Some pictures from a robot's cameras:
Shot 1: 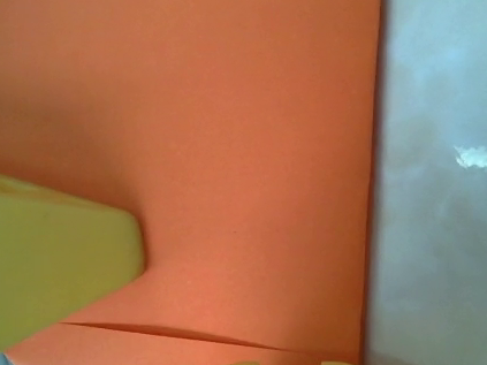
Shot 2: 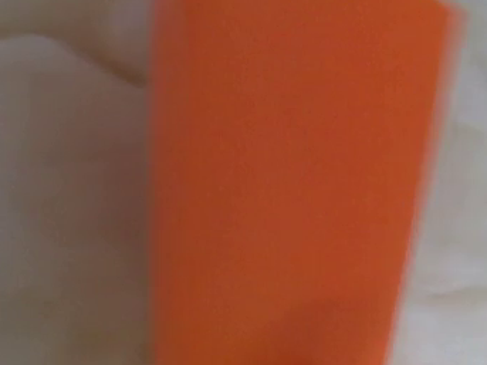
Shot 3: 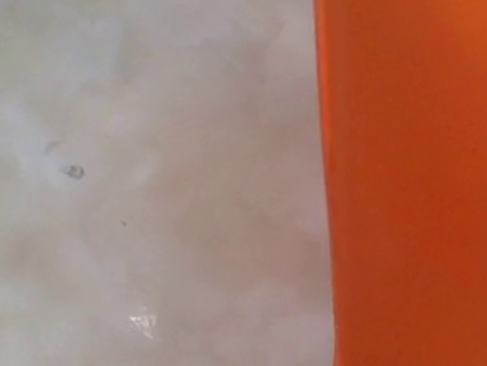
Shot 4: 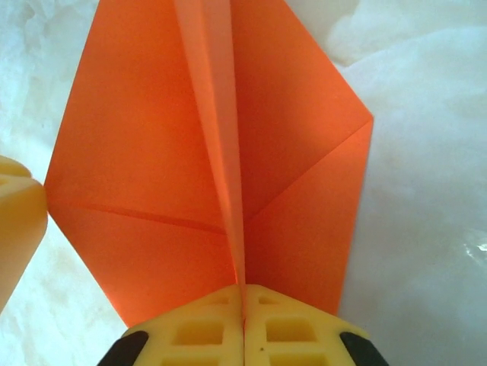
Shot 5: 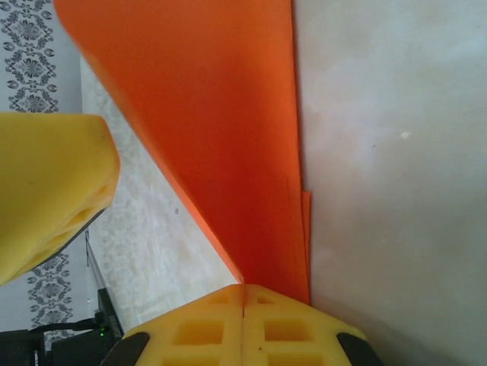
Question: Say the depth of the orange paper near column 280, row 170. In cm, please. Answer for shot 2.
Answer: 10.0 cm

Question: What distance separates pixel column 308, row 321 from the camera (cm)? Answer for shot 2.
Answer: 10.4 cm

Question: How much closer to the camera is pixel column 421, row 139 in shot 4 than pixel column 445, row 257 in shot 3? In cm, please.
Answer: 4.5 cm

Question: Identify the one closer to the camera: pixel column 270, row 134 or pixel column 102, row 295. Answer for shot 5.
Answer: pixel column 270, row 134

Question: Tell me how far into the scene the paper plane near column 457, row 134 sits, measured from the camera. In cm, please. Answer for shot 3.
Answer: 13.2 cm

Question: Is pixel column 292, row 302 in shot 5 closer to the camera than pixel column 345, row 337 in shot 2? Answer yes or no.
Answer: yes

